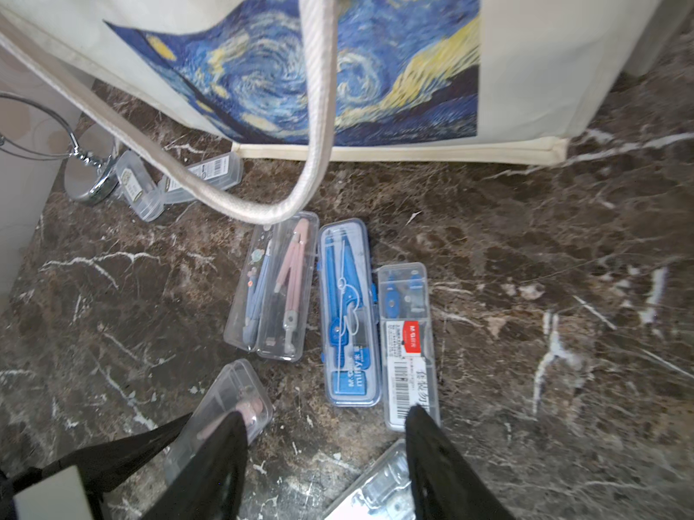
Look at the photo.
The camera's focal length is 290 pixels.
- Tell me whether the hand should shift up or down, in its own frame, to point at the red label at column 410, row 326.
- Down.
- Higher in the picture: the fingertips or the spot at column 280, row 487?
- The fingertips.
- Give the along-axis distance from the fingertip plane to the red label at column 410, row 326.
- 12.7 cm.
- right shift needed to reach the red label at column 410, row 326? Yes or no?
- Yes.
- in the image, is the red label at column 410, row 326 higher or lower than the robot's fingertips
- Higher.
